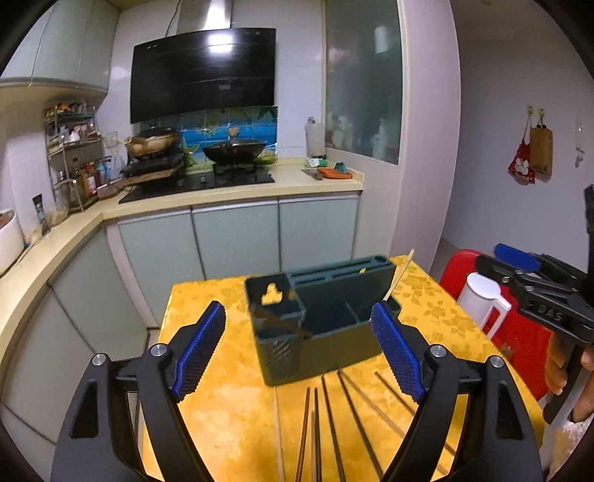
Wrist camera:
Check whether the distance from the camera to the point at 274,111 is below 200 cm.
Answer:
yes
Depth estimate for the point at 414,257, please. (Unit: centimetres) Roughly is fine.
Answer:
Maybe 93 cm.
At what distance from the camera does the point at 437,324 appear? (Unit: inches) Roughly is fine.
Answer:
Looks like 16 in.
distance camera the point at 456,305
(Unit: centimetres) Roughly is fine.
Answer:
Close to 44 cm.
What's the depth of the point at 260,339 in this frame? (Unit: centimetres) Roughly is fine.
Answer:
About 24 cm from the camera.
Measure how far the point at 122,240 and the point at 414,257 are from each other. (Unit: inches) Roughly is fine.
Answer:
About 52 in apart.
